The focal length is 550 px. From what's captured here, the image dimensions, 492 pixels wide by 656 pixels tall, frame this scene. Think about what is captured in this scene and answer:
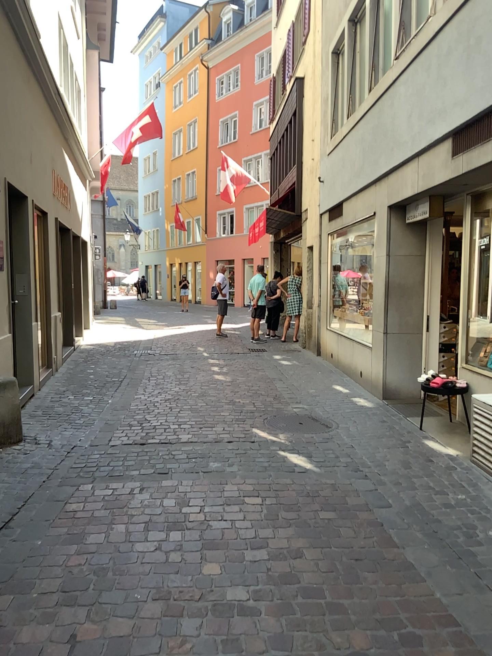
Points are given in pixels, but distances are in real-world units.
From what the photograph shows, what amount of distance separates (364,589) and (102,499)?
5.63ft

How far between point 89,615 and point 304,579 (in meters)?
0.96

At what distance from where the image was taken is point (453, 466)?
4141mm

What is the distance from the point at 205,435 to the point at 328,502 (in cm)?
165

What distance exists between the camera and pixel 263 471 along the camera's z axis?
397cm

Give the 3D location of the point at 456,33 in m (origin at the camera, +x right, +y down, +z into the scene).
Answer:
(1.57, -2.20, 4.11)

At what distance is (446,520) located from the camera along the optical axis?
3.19m

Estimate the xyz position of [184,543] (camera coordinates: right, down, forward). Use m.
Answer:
(-0.33, 1.13, 2.85)

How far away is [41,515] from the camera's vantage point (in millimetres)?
3211

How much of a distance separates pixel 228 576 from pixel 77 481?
1606 mm

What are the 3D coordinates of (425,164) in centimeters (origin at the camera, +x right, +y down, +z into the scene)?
(158, -144, 485)

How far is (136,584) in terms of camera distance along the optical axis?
8.09 ft

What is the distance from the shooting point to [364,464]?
420 centimetres

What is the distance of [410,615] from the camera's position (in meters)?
2.28

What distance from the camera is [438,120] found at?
440 centimetres

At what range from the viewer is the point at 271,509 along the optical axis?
3291mm
